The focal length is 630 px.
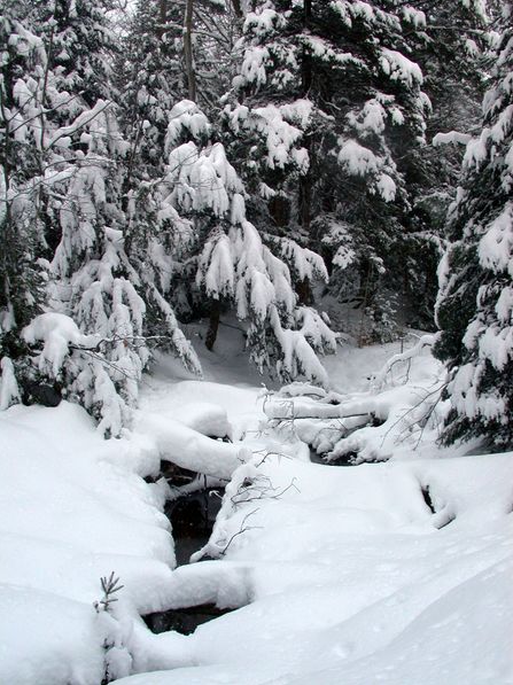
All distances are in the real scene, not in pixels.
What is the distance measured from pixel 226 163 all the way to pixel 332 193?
13.1 feet

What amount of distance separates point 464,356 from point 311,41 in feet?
26.6

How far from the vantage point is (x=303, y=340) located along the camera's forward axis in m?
12.1

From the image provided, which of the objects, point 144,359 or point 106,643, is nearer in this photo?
point 106,643

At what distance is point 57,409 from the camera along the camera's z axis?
8408 millimetres

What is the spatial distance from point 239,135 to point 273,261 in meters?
2.79

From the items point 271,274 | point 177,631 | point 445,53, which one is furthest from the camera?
point 445,53

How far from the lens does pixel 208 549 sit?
6.65 metres

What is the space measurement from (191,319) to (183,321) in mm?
368

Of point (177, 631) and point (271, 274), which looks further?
point (271, 274)

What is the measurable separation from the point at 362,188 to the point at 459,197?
6.18 m

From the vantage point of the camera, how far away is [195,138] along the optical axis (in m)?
12.4

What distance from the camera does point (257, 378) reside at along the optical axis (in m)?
13.8

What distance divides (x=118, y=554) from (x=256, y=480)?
2.59 meters

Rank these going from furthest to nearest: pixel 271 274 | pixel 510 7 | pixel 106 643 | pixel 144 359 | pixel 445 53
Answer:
1. pixel 445 53
2. pixel 271 274
3. pixel 144 359
4. pixel 510 7
5. pixel 106 643

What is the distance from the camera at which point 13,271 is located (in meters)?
8.48

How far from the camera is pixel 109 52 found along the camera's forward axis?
50.0 feet

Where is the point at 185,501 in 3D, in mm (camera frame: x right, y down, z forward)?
(-997, 2235, 8772)

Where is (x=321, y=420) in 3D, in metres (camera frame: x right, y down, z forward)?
(1.08, 1.29, 10.36)

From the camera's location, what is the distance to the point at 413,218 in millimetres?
15288

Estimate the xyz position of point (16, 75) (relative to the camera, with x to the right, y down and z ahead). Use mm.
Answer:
(-4716, -5258, 12322)

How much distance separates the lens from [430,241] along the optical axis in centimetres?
1451
